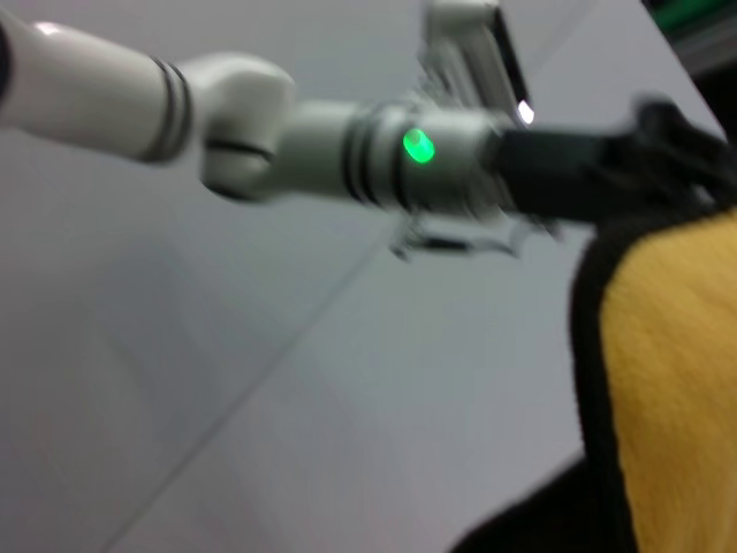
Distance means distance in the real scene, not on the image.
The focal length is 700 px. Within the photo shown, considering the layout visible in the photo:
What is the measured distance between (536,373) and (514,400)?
0.041m

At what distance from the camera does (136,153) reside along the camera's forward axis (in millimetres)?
378

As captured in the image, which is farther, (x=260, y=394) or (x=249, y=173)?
(x=260, y=394)

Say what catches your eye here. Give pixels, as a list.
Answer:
- yellow towel [679,380]

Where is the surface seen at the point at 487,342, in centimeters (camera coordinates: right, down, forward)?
(11.9, 6.9, 74.6)

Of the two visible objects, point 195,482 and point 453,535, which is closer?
point 195,482

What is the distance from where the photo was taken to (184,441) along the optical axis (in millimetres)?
581

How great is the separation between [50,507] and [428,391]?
35.2 centimetres

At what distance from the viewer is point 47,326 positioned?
53.2 centimetres

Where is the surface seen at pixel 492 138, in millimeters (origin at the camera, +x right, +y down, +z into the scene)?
(61, -74, 369)

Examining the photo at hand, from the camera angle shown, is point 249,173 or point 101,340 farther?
point 101,340

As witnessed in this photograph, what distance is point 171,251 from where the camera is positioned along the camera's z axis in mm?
582

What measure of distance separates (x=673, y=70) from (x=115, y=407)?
31.26 inches

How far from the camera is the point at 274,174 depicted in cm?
43.0

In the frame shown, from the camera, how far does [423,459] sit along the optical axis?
0.703 metres

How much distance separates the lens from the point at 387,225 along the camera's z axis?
0.690 metres

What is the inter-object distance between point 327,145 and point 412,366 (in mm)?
341

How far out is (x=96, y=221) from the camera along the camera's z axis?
1.818 feet
